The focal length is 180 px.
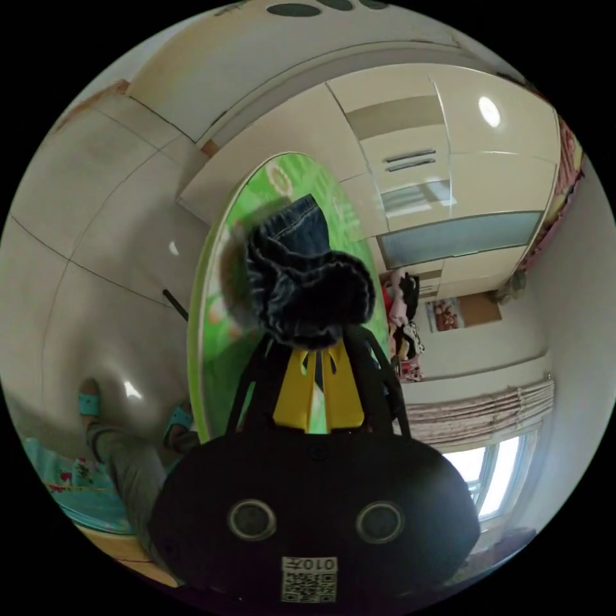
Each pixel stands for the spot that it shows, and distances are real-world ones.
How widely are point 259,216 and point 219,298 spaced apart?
0.311 ft

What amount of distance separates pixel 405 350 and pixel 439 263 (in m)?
1.028

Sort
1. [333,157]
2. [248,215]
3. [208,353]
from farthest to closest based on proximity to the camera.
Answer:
[333,157] → [248,215] → [208,353]

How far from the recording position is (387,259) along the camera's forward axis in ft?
4.300

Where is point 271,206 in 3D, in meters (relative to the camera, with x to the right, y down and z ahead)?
(-0.042, -0.119, 0.174)

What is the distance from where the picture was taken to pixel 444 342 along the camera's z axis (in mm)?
2033

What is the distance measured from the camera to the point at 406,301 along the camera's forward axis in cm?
133.6

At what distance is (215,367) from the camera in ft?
0.332

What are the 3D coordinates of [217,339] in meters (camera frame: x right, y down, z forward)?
(-0.059, 0.016, 0.106)

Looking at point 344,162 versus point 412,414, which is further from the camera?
point 412,414

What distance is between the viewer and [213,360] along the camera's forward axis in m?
0.101

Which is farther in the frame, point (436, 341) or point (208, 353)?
point (436, 341)

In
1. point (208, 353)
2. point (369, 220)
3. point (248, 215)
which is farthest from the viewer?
point (369, 220)

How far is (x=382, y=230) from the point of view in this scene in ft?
3.337

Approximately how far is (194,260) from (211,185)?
0.420 metres

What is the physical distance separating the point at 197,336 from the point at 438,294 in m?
2.447

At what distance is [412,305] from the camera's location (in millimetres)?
1402

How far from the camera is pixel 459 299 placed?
201.7cm

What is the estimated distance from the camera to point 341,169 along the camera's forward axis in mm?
656

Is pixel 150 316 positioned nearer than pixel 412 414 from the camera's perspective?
Yes

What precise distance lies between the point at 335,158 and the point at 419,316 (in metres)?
2.338

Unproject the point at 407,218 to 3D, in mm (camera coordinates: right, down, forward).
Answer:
(589, -579, 900)

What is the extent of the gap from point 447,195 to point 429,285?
3.901ft
